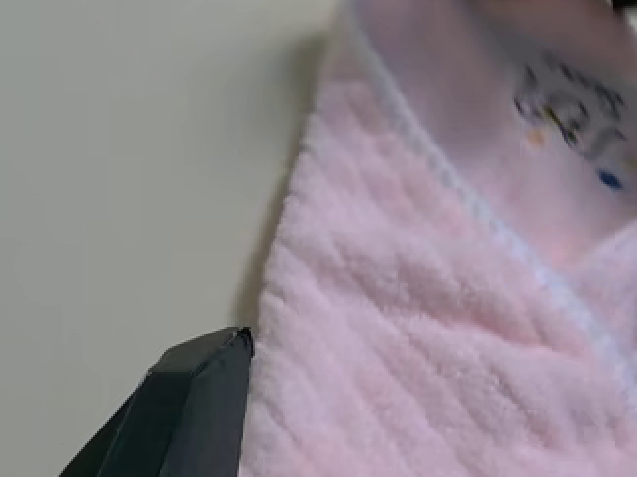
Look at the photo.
Find the difference in distance from the camera, point (558, 276) versus point (317, 420). (Unit: centimeters) Roughly is fine.
4 centimetres.
When you look at this photo, can you tell me which of the two, point (222, 410) or point (161, 125), is positioned farther away from the camera that took it?
A: point (222, 410)
B: point (161, 125)
B
Is point (48, 392) nearer the camera than point (135, 92), or is it the reverse?
A: point (48, 392)
B: point (135, 92)
A
Distance from point (161, 125) to point (558, 276)?
A: 27 centimetres
B: 5 centimetres
C: 16 centimetres
D: 9 centimetres
C
distance from camera to point (206, 179)?
A: 64 centimetres
B: 30 centimetres
C: 138 centimetres
D: 14 centimetres
B
